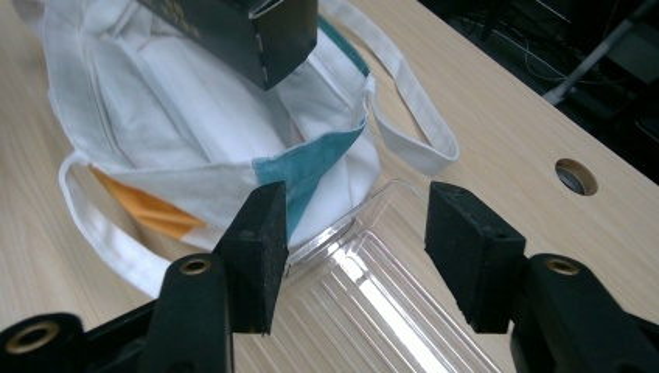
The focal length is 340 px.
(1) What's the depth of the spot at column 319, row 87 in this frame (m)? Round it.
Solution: 0.28 meters
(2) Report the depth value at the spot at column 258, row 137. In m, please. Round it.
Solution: 0.31 meters
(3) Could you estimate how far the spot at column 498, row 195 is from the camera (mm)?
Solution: 337 millimeters
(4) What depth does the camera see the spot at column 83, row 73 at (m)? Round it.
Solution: 0.27 meters
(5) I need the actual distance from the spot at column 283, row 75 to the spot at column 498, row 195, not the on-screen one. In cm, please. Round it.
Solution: 25 centimeters
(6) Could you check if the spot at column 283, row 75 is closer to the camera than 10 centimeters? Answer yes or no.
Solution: No
